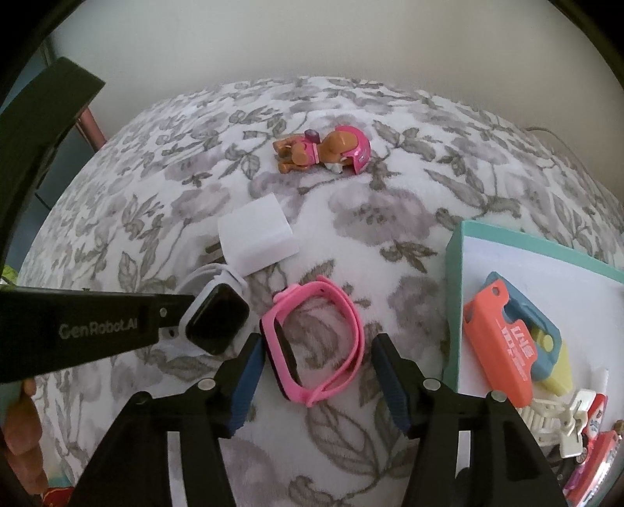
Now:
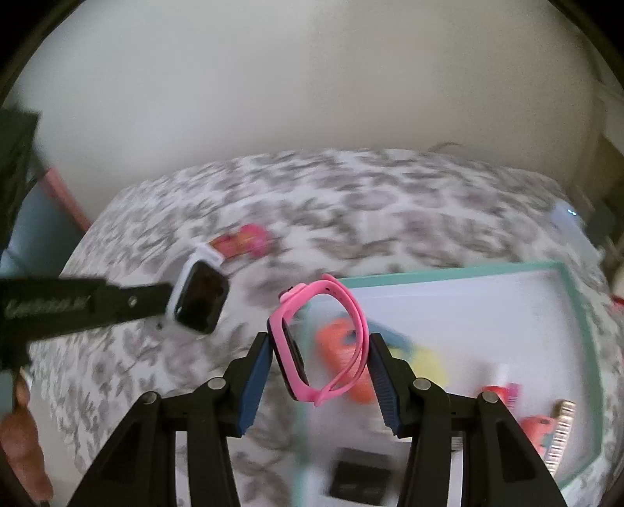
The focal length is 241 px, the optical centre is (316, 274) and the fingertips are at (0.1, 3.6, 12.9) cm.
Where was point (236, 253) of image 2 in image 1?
[316, 162]
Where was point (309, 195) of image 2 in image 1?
[411, 125]
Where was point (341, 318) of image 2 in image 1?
[499, 279]
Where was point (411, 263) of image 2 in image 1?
[538, 234]
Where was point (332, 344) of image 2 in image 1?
[495, 316]
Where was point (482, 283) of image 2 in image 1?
[592, 279]
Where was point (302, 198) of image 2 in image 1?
[402, 124]
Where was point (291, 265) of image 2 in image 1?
[403, 193]
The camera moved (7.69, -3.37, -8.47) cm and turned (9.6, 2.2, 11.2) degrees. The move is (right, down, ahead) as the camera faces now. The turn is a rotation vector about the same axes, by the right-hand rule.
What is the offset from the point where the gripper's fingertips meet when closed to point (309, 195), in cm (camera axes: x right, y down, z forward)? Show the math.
Match in image 1: (411, 125)
Lens distortion: too large to triangulate
Depth by eye ≈ 33.0 cm
Right of the camera ≈ -0.9 cm
Down from the camera ≈ -11.2 cm
From the fingertips = (right, down, depth) - fingertips = (-0.9, -11.2, 33.0) - (0.1, 3.6, 12.9) = (-1.0, -14.8, 20.1) cm
Would the fingertips close on that exact spot? no
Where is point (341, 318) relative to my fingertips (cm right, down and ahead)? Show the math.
Match in image 1: (499, 279)
Lens distortion: too large to triangulate
Depth by eye ≈ 19.3 cm
Right of the camera = (x - centre x) * depth / focal length = (341 - 316) * 19.3 / 241 = 2.0 cm
Down from the camera = (y - centre y) * depth / focal length = (318 - 274) * 19.3 / 241 = 3.5 cm
From the fingertips = (right, down, depth) - fingertips = (2.0, 3.5, 19.3) - (0.1, 3.6, 12.9) = (1.9, -0.1, 6.4) cm
Would the fingertips close on that exact spot? no
